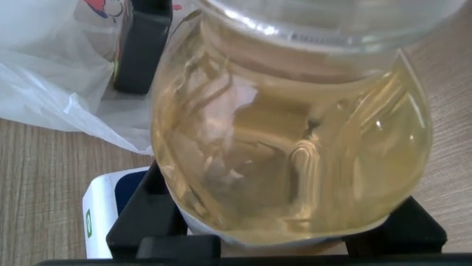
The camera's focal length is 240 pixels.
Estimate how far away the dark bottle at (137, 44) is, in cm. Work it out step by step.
Physical span: about 3.8 cm
Opposite edges: (119, 41), (163, 49)
Span in the image = sqrt((163 - 119)^2 + (49 - 41)^2) = 45 px
Distance = focal length * physical span / span in the image = 240 * 3.8 / 45 = 20.3 cm
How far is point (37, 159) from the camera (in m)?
0.182
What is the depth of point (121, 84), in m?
0.242
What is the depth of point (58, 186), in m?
0.180
